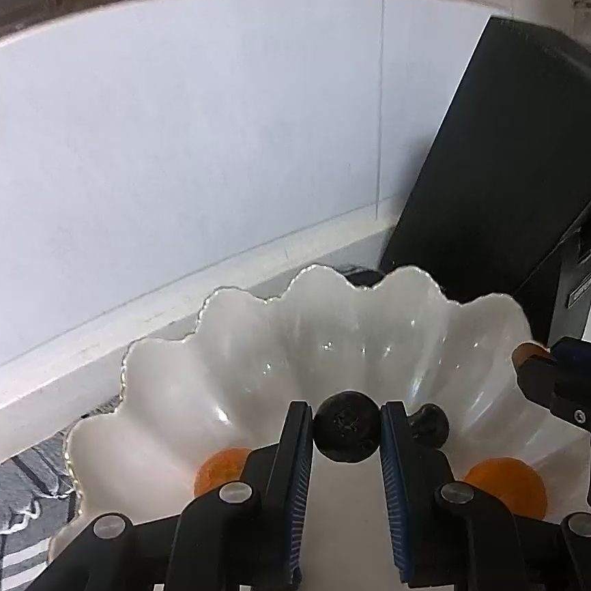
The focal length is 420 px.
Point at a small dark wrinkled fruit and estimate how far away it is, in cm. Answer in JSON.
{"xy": [348, 420], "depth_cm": 11.9}
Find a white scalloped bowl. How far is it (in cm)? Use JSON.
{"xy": [204, 392], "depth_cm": 23.4}
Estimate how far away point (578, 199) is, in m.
0.190
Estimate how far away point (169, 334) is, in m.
0.272
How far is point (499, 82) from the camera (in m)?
0.197
